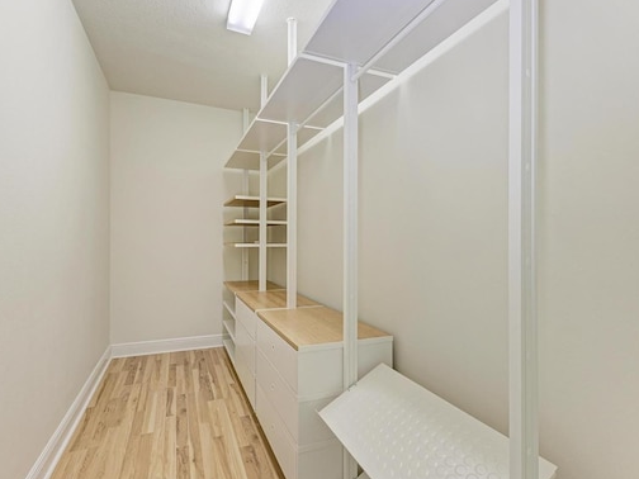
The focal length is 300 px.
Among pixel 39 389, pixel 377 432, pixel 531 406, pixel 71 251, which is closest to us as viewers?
pixel 531 406

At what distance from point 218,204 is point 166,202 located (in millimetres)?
567

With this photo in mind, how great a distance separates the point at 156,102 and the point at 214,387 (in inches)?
118

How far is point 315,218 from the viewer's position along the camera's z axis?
8.12 feet

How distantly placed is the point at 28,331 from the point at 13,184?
652 mm

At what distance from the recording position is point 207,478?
151 cm

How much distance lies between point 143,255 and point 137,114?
1511mm

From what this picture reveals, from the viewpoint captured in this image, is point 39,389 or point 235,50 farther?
point 235,50

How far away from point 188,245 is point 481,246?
306cm

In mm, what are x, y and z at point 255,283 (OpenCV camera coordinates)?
(-751, 504, 3412)

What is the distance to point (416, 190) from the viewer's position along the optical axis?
58.7 inches

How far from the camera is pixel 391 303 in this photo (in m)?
1.64

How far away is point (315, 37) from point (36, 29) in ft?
4.43

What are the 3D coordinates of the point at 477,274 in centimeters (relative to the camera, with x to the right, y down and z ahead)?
(60, 14, 122)

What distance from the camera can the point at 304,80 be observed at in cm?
168

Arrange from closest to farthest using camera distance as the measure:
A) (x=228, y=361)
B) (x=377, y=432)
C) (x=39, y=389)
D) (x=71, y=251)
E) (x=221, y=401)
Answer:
(x=377, y=432) → (x=39, y=389) → (x=71, y=251) → (x=221, y=401) → (x=228, y=361)

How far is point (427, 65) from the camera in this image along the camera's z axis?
56.6 inches

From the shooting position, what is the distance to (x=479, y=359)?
1.20 meters

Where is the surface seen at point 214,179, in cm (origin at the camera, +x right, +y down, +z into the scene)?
(-125, -70, 353)

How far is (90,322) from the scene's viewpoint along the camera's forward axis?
2.32 meters

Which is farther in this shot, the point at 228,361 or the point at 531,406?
the point at 228,361

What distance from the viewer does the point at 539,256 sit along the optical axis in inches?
40.2

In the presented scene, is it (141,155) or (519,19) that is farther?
(141,155)
